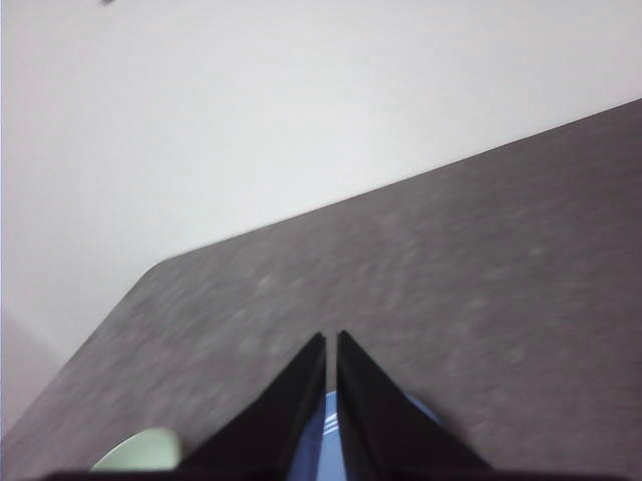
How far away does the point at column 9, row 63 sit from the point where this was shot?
825 mm.
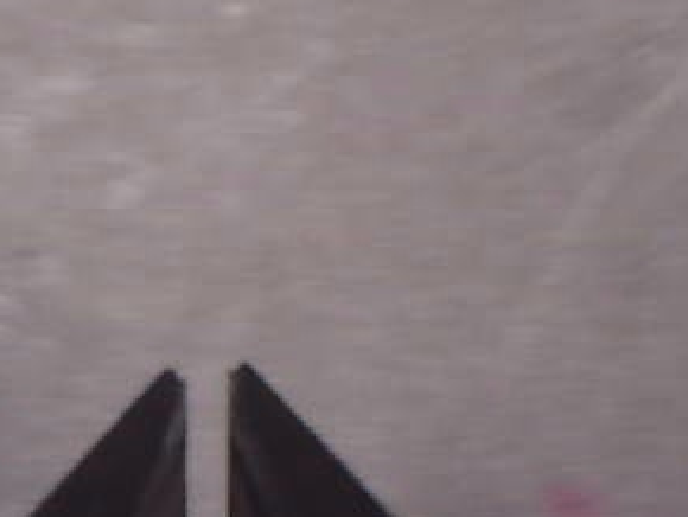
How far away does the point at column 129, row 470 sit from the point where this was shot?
97 mm.
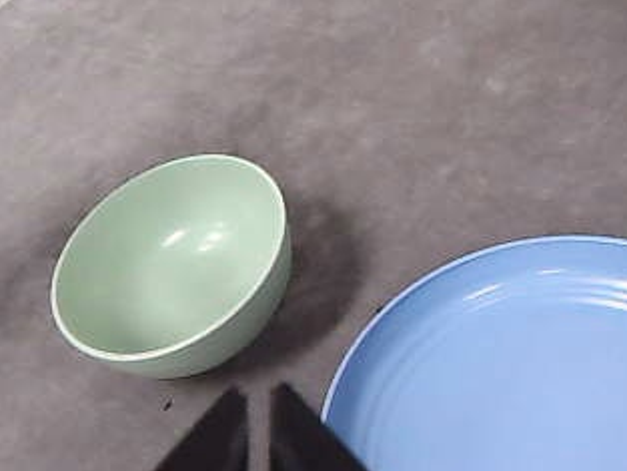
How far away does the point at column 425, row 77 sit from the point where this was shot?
574 mm.
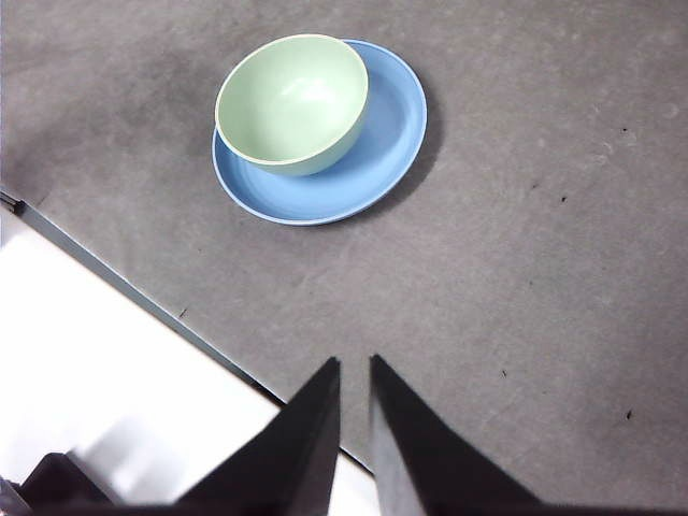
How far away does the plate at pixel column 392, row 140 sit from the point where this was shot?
433 mm.
